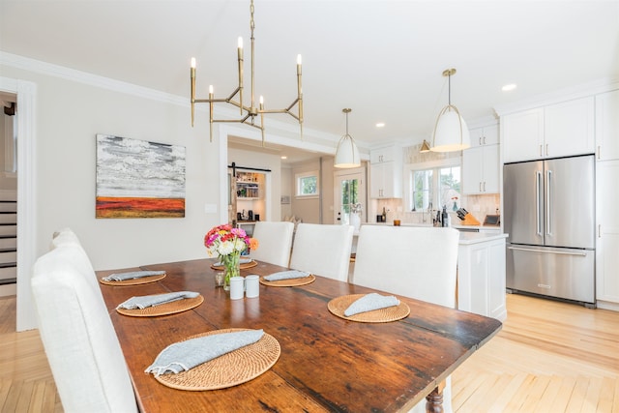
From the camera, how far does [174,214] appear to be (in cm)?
349

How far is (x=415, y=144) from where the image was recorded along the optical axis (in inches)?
222

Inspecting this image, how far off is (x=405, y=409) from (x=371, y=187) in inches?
220

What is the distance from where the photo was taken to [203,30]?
2295 mm

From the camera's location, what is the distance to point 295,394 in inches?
25.7

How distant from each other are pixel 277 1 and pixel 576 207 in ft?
12.3

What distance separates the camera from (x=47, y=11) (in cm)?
207

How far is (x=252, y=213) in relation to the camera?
6949 mm

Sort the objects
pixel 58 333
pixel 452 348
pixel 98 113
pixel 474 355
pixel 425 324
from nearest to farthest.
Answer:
pixel 58 333 → pixel 452 348 → pixel 425 324 → pixel 474 355 → pixel 98 113

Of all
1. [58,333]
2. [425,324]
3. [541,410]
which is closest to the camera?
[58,333]

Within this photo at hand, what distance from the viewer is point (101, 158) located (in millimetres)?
3049

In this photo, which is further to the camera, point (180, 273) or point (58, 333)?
point (180, 273)

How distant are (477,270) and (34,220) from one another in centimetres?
389

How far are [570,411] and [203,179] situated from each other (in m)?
3.72

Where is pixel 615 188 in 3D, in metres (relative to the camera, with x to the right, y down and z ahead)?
(3.23, -0.19, 3.22)

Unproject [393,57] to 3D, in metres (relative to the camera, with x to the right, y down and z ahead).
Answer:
(0.74, -1.33, 2.71)

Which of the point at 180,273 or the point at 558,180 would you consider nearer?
the point at 180,273

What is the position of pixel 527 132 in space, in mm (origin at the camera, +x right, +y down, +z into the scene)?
(2748, -926, 3842)

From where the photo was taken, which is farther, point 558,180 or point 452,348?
point 558,180

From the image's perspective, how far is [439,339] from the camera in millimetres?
924

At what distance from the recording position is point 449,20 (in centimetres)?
219

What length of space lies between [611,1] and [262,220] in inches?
227

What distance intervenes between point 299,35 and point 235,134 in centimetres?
190
